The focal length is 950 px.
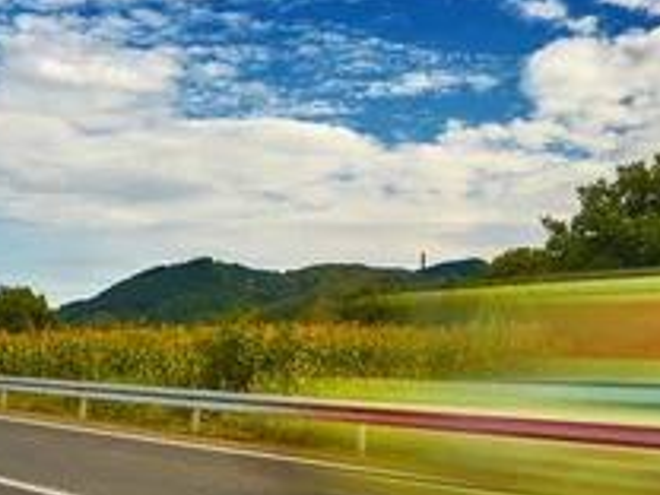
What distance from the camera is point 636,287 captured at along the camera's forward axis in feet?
17.8

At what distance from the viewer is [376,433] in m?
9.16

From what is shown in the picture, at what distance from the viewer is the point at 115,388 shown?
51.9 ft

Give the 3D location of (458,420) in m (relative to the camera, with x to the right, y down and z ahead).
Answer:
(0.82, 1.10, 5.94)

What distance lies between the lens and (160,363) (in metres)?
20.5

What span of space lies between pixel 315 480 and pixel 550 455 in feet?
11.2

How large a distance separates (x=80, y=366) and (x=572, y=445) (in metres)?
20.0

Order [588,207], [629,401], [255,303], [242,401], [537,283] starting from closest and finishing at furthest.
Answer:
1. [629,401]
2. [537,283]
3. [242,401]
4. [255,303]
5. [588,207]

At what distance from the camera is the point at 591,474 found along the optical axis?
513cm

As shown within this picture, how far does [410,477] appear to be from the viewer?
21.1ft

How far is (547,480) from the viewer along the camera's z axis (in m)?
5.36

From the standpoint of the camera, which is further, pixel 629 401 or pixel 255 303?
pixel 255 303

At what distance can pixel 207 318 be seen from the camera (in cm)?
2219

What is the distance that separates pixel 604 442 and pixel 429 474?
1.51m

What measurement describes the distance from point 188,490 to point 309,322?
10782mm

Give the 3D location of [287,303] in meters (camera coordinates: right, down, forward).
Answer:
(-0.80, 1.17, 19.94)

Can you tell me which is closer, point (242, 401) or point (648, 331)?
point (648, 331)

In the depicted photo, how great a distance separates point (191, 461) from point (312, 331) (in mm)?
8207

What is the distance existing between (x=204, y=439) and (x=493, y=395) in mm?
7883

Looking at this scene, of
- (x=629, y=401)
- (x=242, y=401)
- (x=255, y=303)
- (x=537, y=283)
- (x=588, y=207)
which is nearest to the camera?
(x=629, y=401)

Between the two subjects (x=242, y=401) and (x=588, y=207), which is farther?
(x=588, y=207)

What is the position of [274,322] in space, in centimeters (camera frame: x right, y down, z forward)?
(-102, 150, 1914)

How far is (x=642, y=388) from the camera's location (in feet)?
16.5
